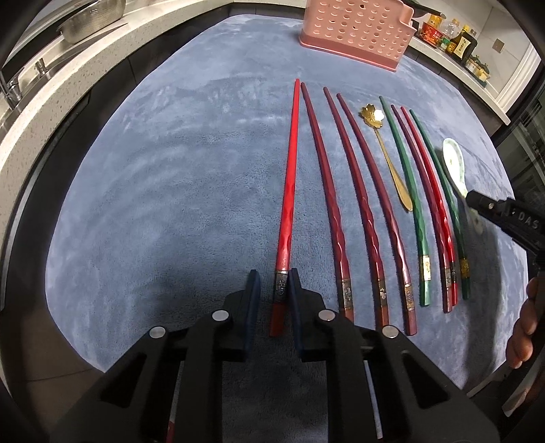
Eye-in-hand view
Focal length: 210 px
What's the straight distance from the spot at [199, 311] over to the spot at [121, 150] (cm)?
Straight line: 15.5 centimeters.

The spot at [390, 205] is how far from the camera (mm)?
About 146 millimeters.

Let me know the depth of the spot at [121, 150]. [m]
It's roughly 0.146 meters from the lens.

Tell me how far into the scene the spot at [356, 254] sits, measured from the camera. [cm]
The depth is 13.2 centimeters.

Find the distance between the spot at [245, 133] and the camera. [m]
0.161 meters, roughly.

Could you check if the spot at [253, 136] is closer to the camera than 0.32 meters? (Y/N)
Y

